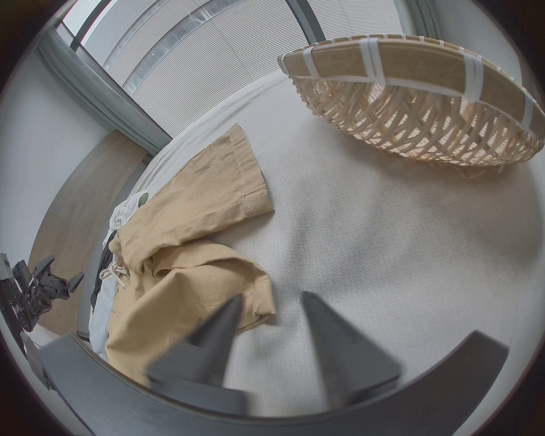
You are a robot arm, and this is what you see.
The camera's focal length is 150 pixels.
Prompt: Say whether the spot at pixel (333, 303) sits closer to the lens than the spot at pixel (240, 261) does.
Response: yep

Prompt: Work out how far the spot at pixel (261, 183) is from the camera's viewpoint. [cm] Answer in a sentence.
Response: The depth is 13.3 centimetres.

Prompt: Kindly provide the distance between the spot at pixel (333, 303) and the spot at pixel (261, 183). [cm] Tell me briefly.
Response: Just about 11.0 centimetres.

